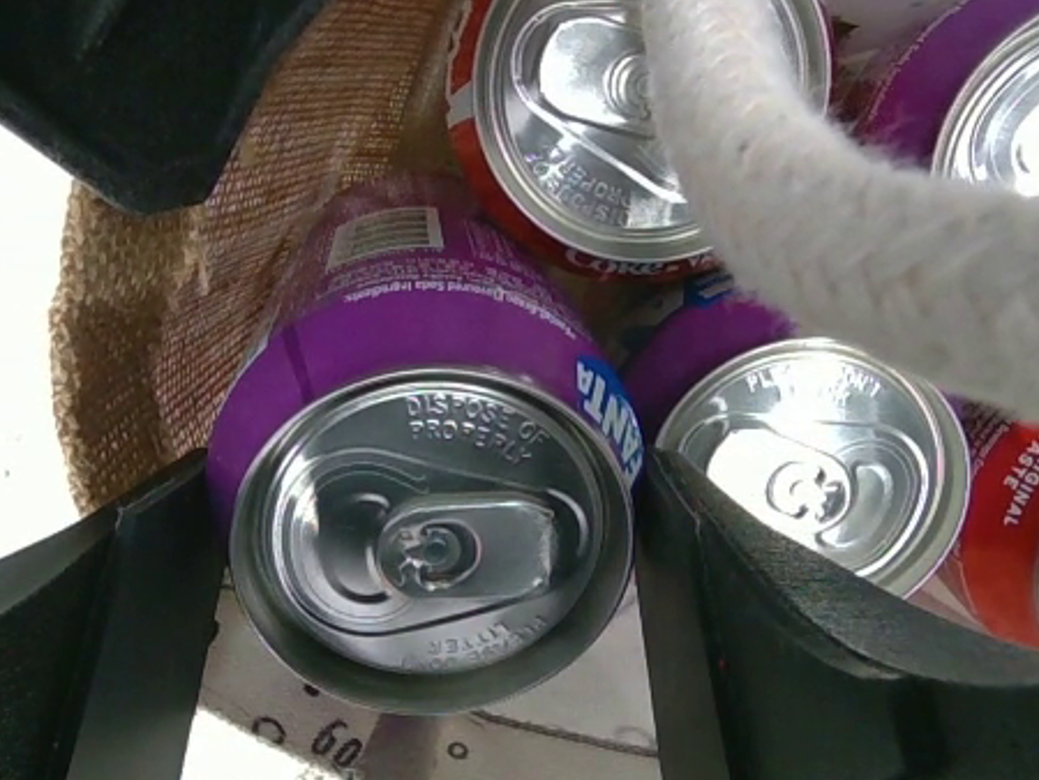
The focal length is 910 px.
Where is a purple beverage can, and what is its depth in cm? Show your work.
Location: (827, 444)
Endpoints: (622, 333), (961, 518)
Span in the image = √((961 - 622)² + (518 - 333)²) = 386 px
Physical span ≈ 6.4 cm
Distance = focal length × physical span / span in the image = 910 × 6.4 / 386 = 15.1 cm
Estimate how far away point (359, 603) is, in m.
0.121
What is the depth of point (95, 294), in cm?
12.2
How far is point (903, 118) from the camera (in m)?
0.139
